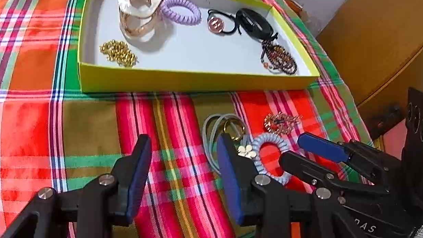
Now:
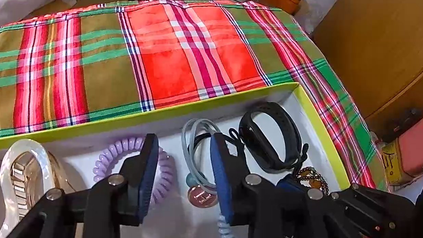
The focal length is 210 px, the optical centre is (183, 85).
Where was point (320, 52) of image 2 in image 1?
[298, 17]
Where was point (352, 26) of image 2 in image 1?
[344, 36]
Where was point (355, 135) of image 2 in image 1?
[322, 63]
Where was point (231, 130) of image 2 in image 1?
[231, 16]
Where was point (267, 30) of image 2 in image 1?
out of view
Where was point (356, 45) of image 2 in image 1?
[346, 51]
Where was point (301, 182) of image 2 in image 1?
[276, 54]
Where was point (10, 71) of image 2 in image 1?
out of view
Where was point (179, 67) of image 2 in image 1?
out of view
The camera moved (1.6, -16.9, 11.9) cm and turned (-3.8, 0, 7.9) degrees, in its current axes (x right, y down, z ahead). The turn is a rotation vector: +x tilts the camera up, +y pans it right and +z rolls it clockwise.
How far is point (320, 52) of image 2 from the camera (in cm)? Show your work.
In image 1: (298, 17)
Lens distortion: too large to triangulate
Depth ≈ 29.4 cm
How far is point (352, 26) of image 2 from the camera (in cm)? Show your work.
In image 1: (344, 36)
Lens distortion: too large to triangulate
Depth ≈ 79.5 cm
